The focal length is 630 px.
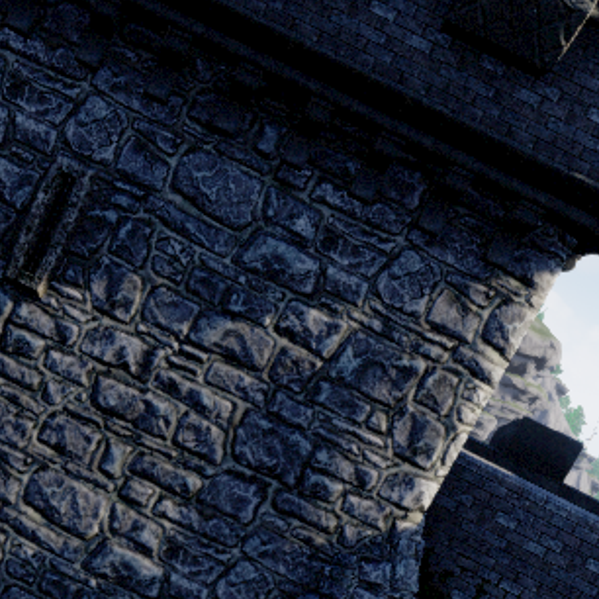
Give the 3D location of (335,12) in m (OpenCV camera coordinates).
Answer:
(0.36, -3.48, 8.15)

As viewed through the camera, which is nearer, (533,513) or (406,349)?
(406,349)

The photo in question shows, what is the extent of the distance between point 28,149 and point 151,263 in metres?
2.26

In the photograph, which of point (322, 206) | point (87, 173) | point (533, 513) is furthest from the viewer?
point (533, 513)

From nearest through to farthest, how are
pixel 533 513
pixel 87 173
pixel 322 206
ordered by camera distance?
pixel 87 173 < pixel 322 206 < pixel 533 513

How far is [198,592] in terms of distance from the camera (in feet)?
28.8

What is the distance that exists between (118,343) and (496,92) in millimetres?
5769

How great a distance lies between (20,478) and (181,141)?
5.25 metres

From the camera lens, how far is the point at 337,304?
29.0ft

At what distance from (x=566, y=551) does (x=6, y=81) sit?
11.0m

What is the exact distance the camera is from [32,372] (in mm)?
8259

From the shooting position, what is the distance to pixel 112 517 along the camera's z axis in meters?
8.53

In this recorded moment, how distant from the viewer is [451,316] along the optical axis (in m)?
9.08

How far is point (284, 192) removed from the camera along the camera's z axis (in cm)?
866

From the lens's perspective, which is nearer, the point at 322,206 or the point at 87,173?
the point at 87,173

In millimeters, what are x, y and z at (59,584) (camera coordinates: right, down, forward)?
(-3507, 4190, 8469)

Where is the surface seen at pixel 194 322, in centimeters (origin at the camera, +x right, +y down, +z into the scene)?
(-148, 32, 856)

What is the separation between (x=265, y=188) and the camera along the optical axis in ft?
28.3

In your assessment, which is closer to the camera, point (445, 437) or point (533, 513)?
point (445, 437)

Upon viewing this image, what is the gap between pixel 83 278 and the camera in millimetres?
8301

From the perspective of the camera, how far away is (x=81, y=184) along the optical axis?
8.13m

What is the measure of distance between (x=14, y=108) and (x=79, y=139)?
3.16ft

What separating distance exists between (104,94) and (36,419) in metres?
4.57
